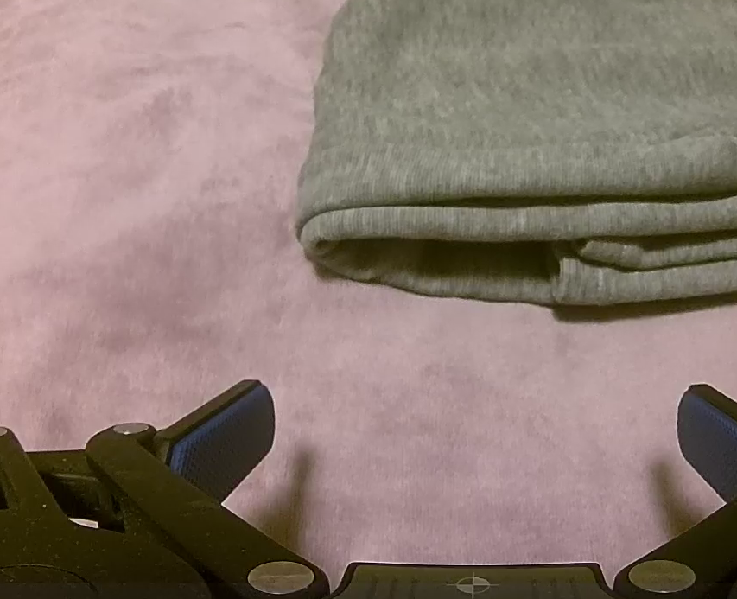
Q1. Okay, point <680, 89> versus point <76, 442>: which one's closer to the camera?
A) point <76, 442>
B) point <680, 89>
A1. A

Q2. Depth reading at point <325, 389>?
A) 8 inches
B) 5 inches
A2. A

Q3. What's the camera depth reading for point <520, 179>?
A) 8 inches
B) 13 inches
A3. A

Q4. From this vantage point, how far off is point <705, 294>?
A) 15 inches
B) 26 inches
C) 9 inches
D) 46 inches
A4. C

